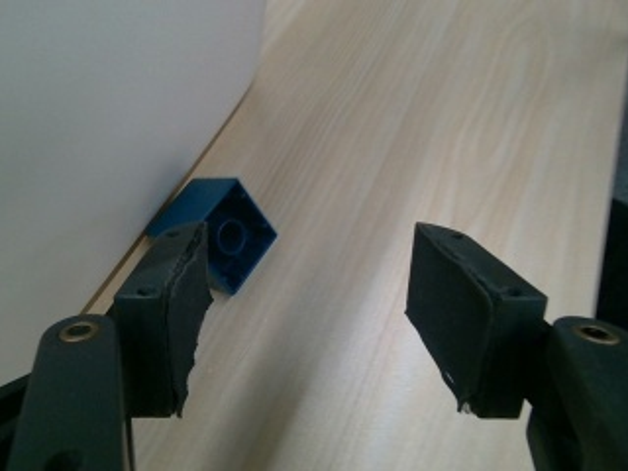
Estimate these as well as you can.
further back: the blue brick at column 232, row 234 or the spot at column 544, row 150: The spot at column 544, row 150
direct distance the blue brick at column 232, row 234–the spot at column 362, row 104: 106 millimeters
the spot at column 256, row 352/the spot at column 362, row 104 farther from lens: The spot at column 362, row 104
